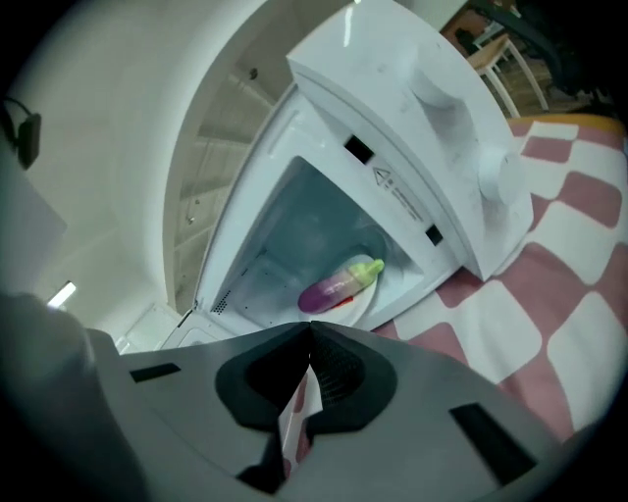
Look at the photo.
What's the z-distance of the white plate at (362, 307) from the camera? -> 18.9 cm
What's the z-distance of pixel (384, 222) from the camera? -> 12.2 cm
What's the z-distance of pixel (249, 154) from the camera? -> 10.5 cm
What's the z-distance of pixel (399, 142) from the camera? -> 7.9 cm
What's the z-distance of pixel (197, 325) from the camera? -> 19.2 cm
